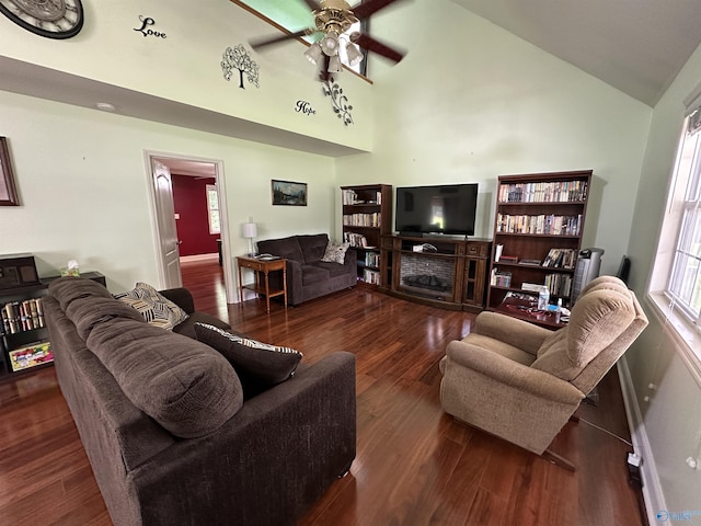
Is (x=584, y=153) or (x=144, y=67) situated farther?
(x=584, y=153)

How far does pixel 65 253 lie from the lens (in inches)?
112

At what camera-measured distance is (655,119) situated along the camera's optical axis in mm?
2645

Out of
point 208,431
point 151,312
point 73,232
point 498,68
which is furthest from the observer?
point 498,68

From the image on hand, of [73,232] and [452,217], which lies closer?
[73,232]

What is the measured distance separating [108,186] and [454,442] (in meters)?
3.96

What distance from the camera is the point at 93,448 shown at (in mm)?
1177

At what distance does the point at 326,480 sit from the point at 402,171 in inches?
170

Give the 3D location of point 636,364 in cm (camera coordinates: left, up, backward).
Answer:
(-210, -74, -209)

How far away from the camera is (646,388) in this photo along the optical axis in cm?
177

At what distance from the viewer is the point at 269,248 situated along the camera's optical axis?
433 cm

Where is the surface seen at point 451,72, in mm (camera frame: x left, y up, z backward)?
(-1415, 2655, -3973)

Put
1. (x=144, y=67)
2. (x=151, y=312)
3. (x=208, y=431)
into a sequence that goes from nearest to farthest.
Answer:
(x=208, y=431), (x=151, y=312), (x=144, y=67)

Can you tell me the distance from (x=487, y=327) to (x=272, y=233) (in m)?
3.60

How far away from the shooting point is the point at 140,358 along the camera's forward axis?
903 mm

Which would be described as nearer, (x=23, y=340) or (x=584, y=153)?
(x=23, y=340)

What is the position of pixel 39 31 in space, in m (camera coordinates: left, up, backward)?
(2.16, 1.61, -1.98)

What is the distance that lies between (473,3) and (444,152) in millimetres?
1790

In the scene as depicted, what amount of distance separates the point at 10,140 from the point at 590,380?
181 inches

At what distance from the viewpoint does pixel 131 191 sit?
10.6ft

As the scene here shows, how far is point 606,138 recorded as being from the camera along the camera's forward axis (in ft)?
9.98

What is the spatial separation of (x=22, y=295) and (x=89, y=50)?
2.14 metres

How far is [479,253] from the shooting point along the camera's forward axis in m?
3.73
